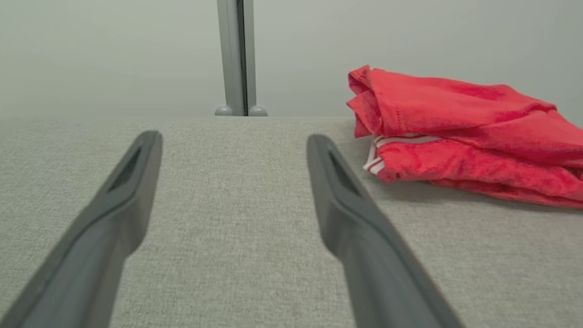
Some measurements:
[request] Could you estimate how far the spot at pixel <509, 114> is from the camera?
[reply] 32.6 cm
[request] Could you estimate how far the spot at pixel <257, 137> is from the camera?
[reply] 41.2 cm
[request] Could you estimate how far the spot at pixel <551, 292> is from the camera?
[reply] 25.5 cm
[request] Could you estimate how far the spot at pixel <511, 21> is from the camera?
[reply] 66.5 cm
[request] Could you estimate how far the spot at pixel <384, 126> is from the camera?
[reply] 30.3 cm
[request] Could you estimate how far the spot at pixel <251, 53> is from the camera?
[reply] 70.5 cm
